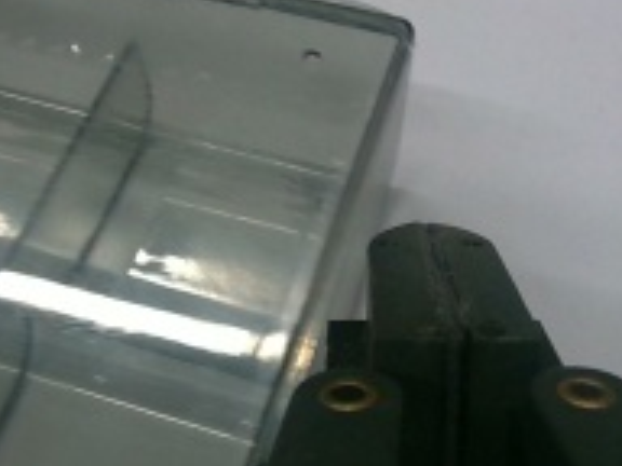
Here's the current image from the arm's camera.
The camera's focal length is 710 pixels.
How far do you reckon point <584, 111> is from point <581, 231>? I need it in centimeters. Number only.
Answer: 3.5
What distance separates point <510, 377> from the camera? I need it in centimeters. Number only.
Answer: 7.5
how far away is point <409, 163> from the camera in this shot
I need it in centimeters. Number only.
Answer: 17.2
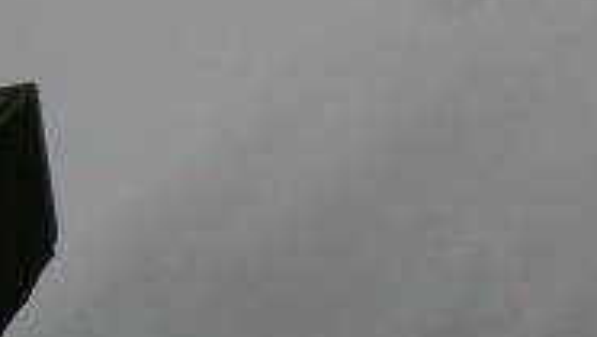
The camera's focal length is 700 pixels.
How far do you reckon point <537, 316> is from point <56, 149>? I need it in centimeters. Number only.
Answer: 12.9
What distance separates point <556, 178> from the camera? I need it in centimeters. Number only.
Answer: 16.7
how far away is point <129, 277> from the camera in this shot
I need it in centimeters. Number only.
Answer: 17.1
